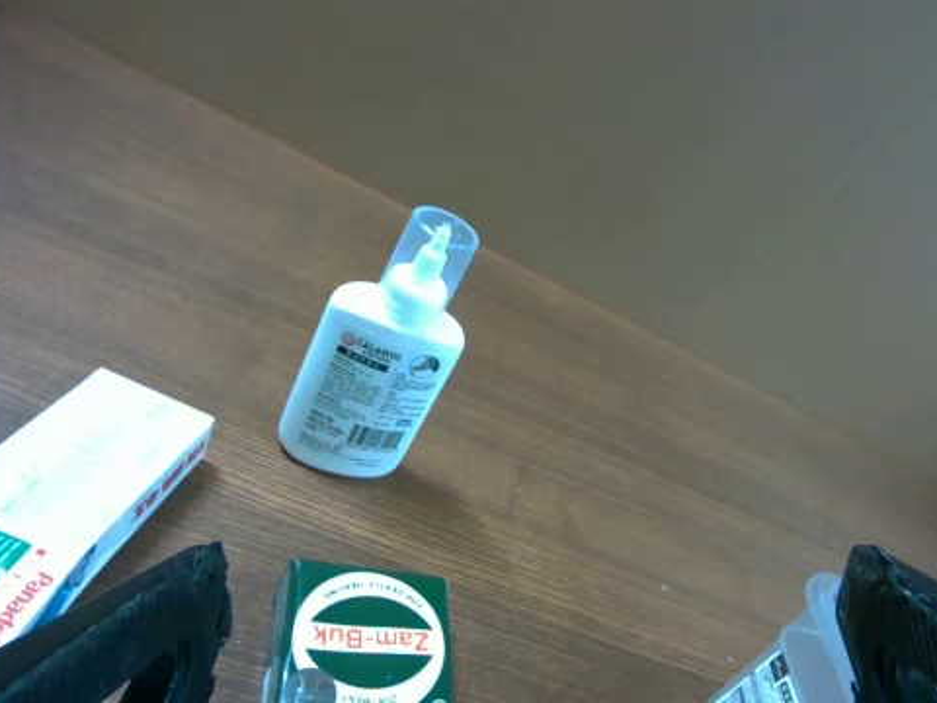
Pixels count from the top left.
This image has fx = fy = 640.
required lateral move for the green Zam-Buk box at x=362, y=618:
left
wrist image vertical delta from the tool axis to the green Zam-Buk box at x=362, y=618:
down 5 inches
end effector lateral offset to the label at x=383, y=381:
left 3 inches
TCP approach offset of the green Zam-Buk box at x=362, y=618:
4 inches
the label at x=383, y=381 axial distance ahead of gripper:
7 inches
